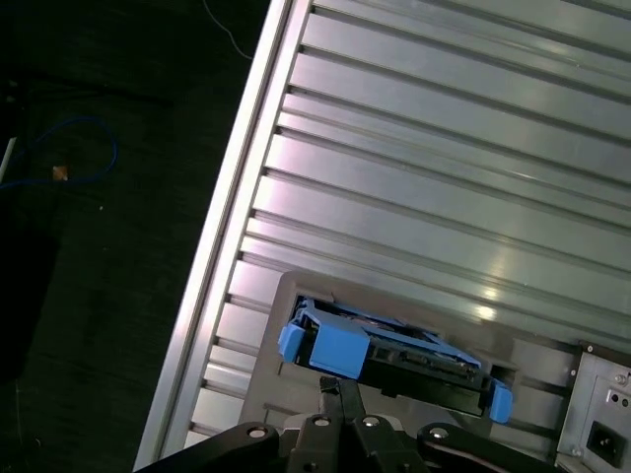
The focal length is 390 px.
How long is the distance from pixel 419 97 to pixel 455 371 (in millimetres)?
258

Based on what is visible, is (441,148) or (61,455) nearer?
(441,148)

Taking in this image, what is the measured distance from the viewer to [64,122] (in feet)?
3.908

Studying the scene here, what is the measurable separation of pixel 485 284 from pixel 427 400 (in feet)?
0.627

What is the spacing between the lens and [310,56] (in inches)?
14.21

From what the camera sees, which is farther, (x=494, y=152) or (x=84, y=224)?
(x=84, y=224)

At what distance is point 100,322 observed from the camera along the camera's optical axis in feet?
3.819

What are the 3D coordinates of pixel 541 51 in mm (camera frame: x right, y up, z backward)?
(212, 178, -362)

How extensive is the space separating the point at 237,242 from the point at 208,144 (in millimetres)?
925

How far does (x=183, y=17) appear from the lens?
1.212 metres

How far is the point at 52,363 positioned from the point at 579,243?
4.446ft

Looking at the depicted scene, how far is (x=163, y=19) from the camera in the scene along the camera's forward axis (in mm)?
1213

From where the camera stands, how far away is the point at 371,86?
14.17 inches

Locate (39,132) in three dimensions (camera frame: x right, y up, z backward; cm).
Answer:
(-85.1, 33.6, -118.8)

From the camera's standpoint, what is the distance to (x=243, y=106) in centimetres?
35.6

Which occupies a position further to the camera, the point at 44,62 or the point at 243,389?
the point at 44,62

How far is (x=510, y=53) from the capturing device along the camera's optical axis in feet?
1.186

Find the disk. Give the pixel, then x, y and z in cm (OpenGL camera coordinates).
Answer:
(393,357), at (4.0, -5.9, -19.8)
